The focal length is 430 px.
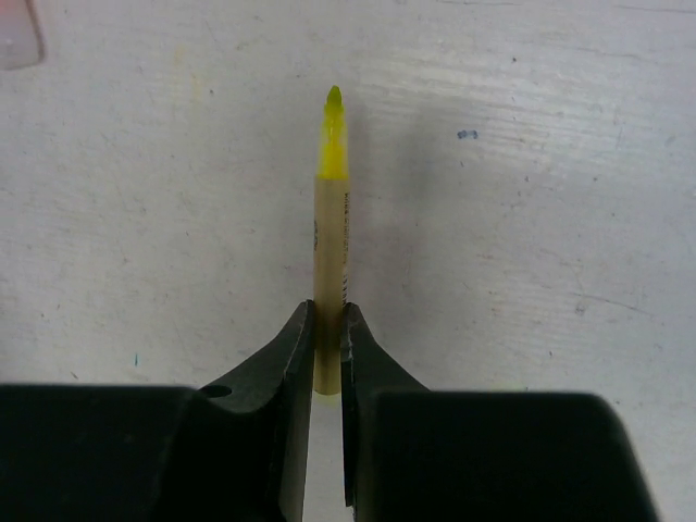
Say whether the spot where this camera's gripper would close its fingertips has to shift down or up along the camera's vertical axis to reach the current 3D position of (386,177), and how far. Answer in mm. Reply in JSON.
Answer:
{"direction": "up", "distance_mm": 50}

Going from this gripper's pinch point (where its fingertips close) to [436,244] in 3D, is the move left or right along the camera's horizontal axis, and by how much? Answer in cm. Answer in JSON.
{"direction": "right", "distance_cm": 4.0}

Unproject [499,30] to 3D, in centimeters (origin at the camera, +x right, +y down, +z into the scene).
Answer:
(5.0, -7.8, 13.9)

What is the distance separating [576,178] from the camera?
14.7 cm

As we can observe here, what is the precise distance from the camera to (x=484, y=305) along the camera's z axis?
0.542 feet

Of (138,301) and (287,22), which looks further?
(138,301)

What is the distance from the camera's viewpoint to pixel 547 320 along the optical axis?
0.533 feet

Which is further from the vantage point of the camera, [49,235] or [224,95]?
[49,235]

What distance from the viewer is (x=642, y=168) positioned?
0.468 ft

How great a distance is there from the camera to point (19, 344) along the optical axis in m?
0.21

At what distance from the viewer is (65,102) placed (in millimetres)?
174

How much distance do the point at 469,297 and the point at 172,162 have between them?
13.1 centimetres

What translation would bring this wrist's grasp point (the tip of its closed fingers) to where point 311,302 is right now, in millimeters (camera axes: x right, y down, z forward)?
(-6, -4, -4)

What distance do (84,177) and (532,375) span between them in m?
0.20

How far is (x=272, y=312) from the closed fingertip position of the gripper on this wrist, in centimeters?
4.3

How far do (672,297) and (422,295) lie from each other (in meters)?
0.09

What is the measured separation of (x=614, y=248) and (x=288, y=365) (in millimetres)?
127

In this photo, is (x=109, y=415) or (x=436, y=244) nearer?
(x=109, y=415)

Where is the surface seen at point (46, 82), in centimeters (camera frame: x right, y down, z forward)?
(-12.4, -7.6, 17.3)

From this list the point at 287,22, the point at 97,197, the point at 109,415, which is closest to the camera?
the point at 109,415

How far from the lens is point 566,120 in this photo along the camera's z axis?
0.14 m

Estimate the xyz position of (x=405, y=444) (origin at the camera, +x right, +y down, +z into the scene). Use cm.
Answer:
(0.4, 1.3, 3.2)

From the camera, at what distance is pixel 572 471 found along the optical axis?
3.1 centimetres

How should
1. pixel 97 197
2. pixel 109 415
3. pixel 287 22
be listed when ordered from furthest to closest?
pixel 97 197 → pixel 287 22 → pixel 109 415

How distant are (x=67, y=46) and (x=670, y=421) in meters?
0.28

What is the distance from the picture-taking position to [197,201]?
175mm
